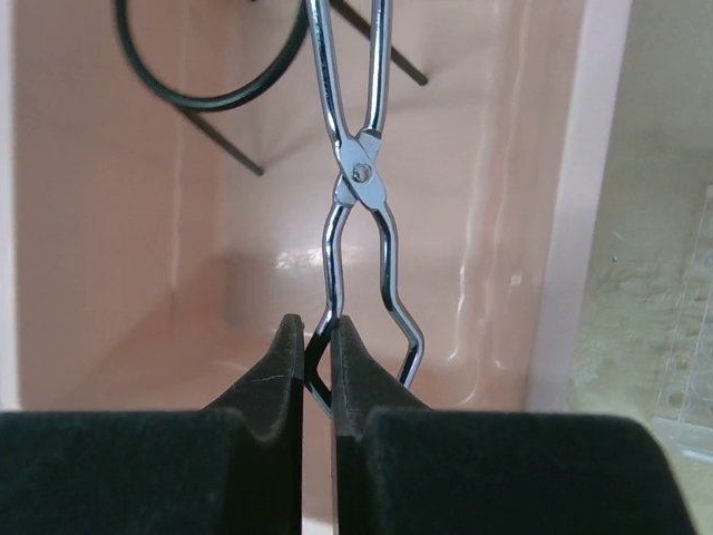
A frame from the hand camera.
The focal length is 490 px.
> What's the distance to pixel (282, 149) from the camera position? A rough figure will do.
30 cm.
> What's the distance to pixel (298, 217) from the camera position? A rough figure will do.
30 cm.
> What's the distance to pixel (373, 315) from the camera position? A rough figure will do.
30 cm.
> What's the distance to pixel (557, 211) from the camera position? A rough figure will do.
14 cm.
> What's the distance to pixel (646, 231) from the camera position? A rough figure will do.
27 cm.
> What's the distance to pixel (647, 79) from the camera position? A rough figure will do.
26 cm.
